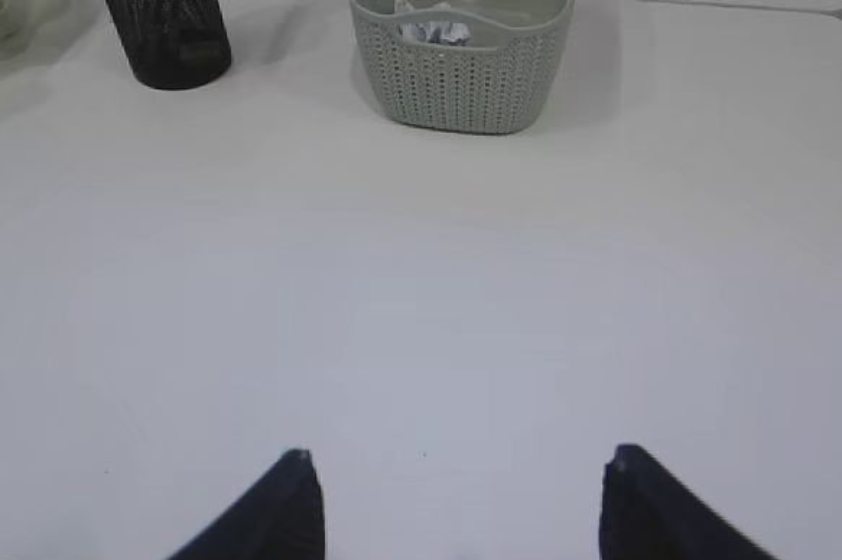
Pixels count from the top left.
Robot, how far forward along the approach axis is the basket near [459, 61] from your fingertips, in inches? Round it. 16 inches.
Up or down, in the image from the gripper's camera, to point the fingers at the basket near [459, 61]? Up.
